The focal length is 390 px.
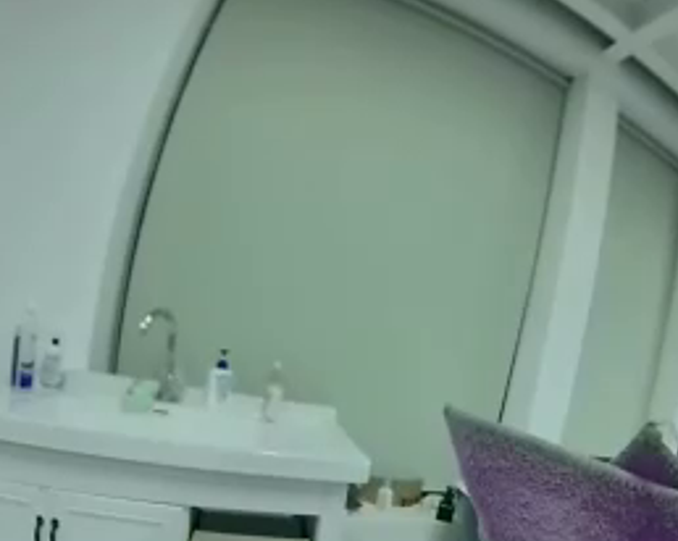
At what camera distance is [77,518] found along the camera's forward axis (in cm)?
66.7

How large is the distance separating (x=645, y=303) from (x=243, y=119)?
7.042 feet

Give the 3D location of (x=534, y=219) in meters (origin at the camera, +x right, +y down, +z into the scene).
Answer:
(0.874, -0.276, 1.739)

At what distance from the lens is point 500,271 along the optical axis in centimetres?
166.6

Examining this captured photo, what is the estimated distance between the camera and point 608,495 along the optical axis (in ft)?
0.285

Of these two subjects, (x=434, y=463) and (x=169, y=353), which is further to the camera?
(x=434, y=463)

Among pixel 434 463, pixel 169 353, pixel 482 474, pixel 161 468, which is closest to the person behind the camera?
pixel 482 474

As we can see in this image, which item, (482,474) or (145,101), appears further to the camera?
(145,101)

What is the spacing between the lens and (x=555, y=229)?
165.3cm

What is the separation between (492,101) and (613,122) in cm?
62.3

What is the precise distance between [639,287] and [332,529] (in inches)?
81.20

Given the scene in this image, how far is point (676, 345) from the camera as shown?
1.743 metres

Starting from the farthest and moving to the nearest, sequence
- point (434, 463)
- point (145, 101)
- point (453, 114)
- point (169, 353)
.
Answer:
point (453, 114), point (434, 463), point (145, 101), point (169, 353)

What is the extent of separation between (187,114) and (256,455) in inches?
49.40

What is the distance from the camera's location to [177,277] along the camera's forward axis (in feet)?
4.616

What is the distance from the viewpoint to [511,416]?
1534 millimetres

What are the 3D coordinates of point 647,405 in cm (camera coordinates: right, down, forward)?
(177.6, 68.1, 175.9)

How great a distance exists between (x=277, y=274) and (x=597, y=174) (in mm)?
1475

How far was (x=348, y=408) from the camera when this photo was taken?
1457 millimetres

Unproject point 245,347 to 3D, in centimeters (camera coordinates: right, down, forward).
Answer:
(-33.3, 26.0, 141.4)

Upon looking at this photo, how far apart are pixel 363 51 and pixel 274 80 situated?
383mm

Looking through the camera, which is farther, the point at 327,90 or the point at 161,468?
the point at 327,90

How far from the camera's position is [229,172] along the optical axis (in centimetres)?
149.3
